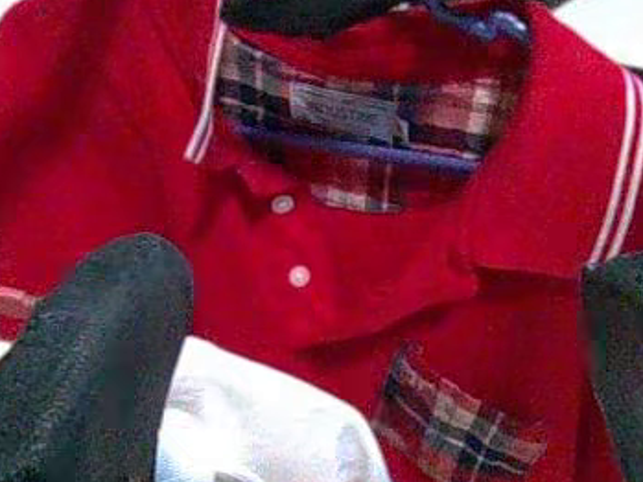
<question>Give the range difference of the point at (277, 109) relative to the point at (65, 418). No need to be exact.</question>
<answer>11 inches behind.</answer>
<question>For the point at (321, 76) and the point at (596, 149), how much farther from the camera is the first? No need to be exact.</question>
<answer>2 inches, approximately.</answer>
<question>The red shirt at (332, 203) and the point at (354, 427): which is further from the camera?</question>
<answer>The red shirt at (332, 203), by depth.</answer>
